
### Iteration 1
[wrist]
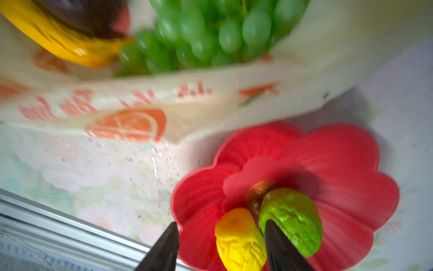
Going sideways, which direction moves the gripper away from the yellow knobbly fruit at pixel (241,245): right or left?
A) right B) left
B)

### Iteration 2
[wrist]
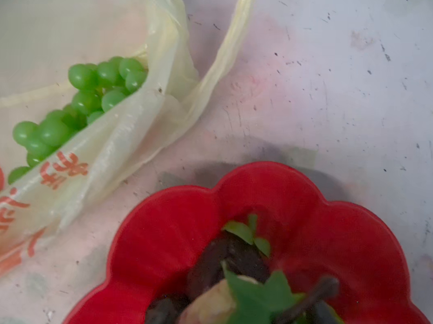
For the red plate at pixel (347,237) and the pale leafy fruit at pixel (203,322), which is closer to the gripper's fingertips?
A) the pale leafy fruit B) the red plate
A)
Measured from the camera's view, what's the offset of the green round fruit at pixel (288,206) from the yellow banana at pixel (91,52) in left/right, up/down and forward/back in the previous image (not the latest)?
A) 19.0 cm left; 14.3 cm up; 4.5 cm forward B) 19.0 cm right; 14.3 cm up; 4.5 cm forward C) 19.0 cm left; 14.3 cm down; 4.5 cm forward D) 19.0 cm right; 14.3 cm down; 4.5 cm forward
D)
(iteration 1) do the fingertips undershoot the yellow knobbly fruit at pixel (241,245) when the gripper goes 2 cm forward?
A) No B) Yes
B)
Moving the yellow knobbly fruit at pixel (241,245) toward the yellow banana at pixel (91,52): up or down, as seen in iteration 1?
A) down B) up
B)
